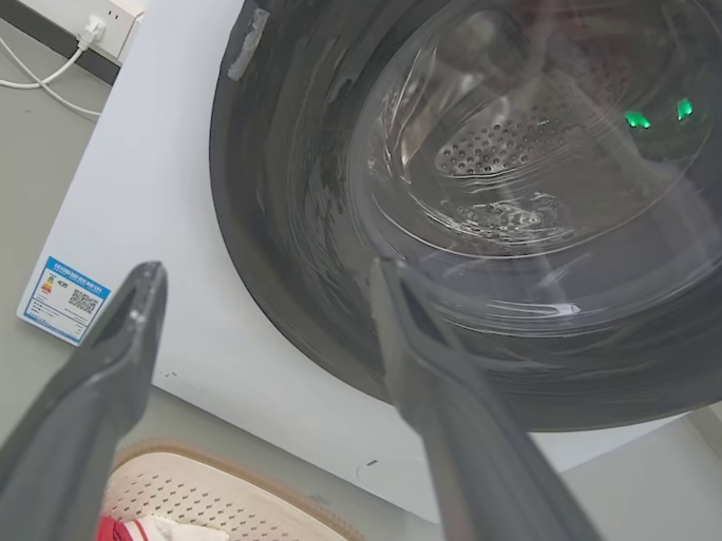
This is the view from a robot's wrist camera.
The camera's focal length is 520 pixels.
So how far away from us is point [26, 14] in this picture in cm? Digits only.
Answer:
87.5
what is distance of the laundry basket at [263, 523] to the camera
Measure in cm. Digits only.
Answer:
50.0
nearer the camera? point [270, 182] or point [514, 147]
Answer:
point [270, 182]
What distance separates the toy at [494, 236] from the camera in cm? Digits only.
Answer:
Not found.
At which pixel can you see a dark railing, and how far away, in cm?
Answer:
Dark railing not found.
